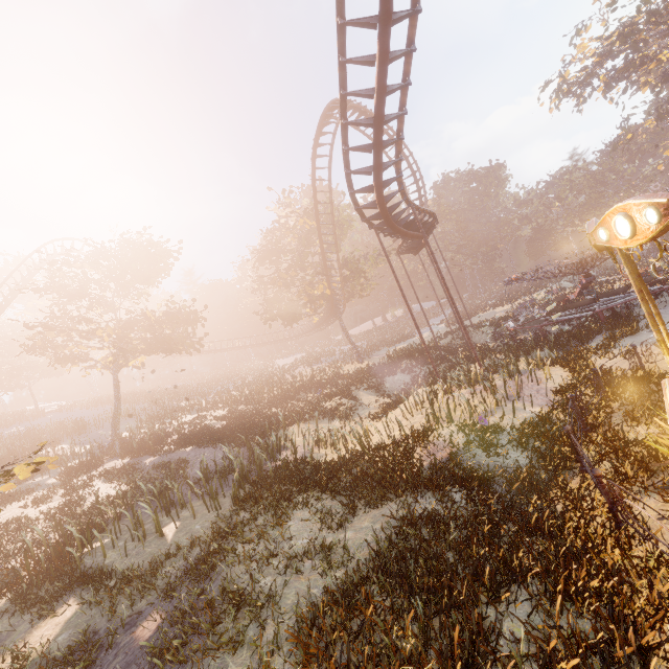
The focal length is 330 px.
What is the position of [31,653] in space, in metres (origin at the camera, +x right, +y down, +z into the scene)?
(-6.04, 6.38, 6.68)

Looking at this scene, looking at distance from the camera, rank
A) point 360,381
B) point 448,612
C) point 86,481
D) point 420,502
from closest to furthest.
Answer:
point 448,612 → point 420,502 → point 86,481 → point 360,381

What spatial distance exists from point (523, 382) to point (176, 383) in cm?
5660

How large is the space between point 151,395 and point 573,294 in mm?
46129

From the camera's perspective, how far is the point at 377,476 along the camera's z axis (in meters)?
10.2

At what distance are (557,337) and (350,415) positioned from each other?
42.1ft

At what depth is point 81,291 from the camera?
22172mm

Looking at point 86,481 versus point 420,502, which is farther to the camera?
point 86,481

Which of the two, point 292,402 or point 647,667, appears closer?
point 647,667

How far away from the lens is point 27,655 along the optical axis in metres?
6.50

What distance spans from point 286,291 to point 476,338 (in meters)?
21.2

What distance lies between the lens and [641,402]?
9438 mm

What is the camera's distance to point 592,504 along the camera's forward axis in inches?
275

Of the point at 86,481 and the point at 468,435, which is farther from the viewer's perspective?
the point at 86,481

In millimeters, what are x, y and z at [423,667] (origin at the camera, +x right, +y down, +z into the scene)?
(1017, 3787, 3805)

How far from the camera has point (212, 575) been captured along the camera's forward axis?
23.9ft

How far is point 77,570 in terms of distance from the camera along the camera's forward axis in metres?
9.27

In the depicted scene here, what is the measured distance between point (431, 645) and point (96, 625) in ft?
22.6

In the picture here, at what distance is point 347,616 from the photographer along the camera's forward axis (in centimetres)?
482

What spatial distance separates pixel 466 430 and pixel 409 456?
7.22 ft

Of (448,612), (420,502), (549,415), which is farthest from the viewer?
(549,415)

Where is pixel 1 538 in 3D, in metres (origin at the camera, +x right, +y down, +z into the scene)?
(-12.90, 7.92, 12.96)

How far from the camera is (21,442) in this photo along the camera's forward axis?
29797 millimetres
